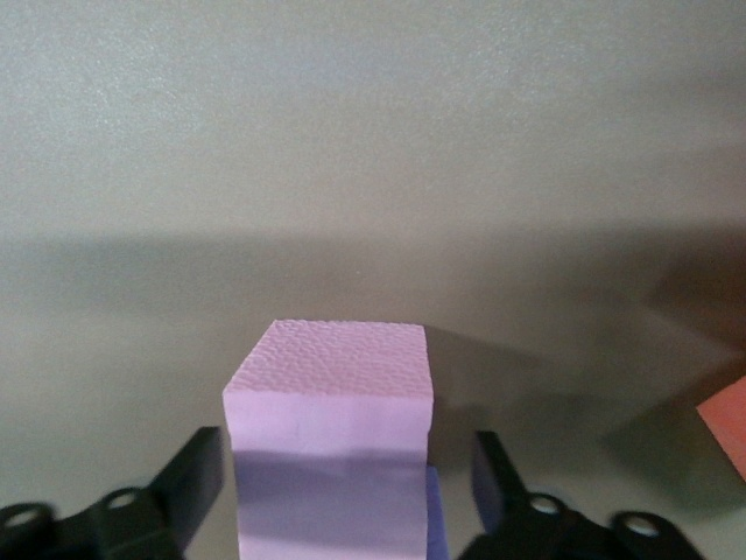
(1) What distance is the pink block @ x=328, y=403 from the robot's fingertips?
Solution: My estimate: 5 cm.
